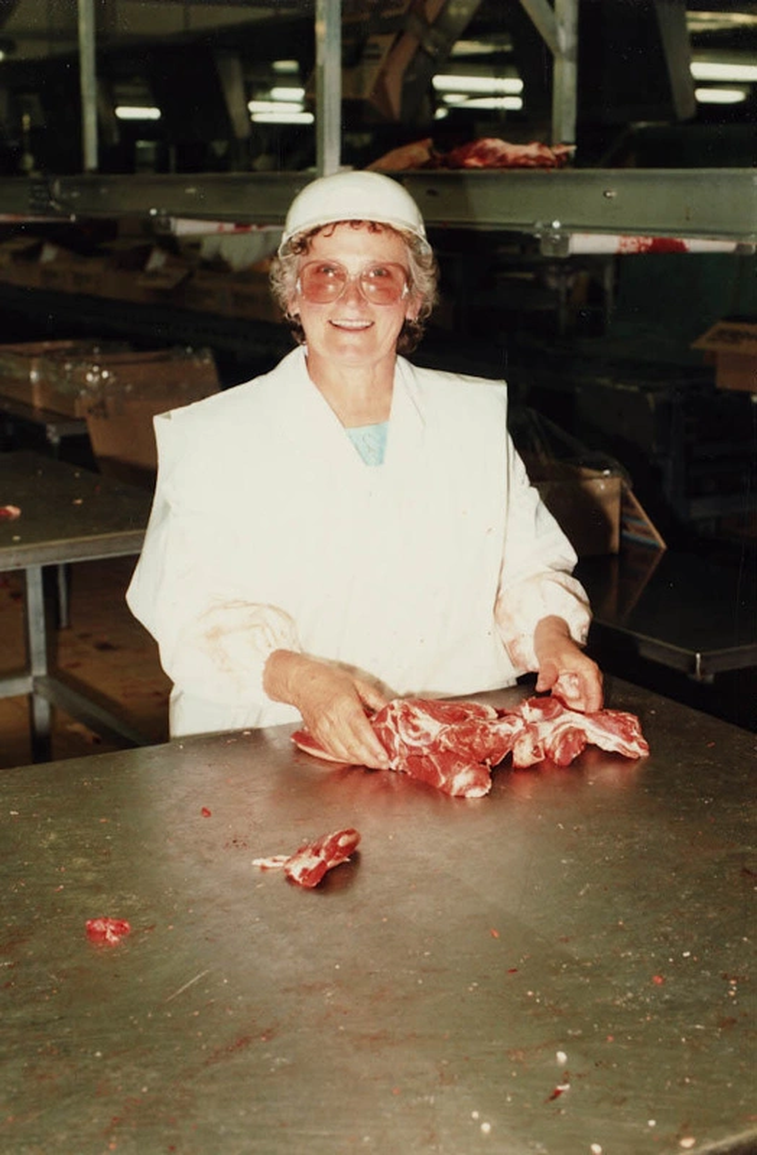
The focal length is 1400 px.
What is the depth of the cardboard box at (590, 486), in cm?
369.5
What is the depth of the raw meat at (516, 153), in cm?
308.1
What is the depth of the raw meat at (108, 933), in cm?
147.3
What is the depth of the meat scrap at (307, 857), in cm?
162.6
